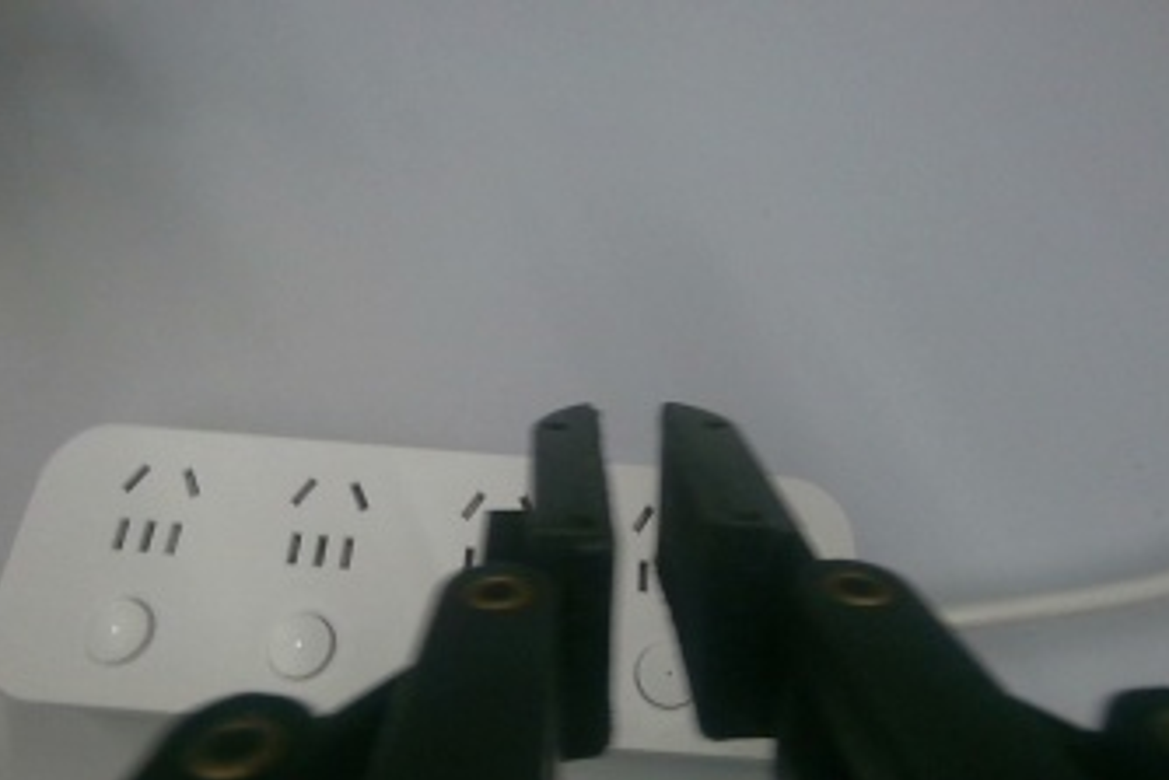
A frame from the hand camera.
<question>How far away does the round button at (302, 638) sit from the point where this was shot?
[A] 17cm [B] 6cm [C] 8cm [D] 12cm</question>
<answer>A</answer>
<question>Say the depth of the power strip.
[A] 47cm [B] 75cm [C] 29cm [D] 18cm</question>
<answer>D</answer>
